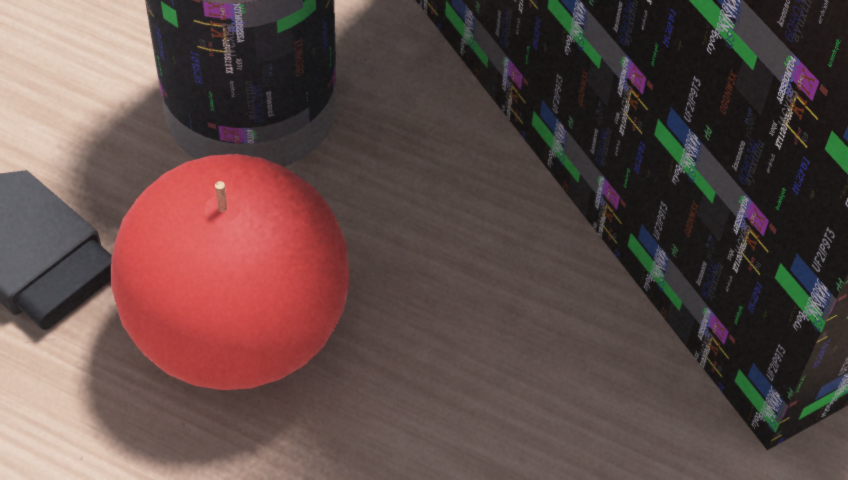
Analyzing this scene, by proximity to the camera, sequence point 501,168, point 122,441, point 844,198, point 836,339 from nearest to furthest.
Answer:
point 844,198 → point 836,339 → point 122,441 → point 501,168

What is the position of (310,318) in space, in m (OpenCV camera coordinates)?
(-0.030, 0.021, 0.416)

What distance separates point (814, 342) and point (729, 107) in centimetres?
6.4

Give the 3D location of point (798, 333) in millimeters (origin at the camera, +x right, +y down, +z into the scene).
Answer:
(95, 24, 399)

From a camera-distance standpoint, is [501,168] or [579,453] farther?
[501,168]

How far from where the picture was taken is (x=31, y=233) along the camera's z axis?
0.463 metres

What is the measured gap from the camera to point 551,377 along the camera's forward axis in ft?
1.488

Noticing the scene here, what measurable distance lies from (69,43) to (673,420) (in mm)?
234

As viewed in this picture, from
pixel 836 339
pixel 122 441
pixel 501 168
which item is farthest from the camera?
pixel 501 168

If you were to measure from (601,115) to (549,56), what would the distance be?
27mm

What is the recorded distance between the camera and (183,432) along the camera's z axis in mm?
440

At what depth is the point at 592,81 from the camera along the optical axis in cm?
44.3

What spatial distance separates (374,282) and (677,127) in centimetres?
11.0

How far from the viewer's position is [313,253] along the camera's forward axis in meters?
0.414

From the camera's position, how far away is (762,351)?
0.419m

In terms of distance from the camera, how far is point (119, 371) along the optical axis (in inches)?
17.74

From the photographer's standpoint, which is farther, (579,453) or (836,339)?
(579,453)

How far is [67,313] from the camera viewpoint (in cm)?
45.8

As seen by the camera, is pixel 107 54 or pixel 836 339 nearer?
pixel 836 339

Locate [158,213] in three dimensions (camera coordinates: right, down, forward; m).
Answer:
(-0.070, -0.007, 0.413)

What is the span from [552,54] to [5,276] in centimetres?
17.2

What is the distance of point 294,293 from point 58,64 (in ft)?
0.507

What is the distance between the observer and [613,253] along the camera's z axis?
47.8cm
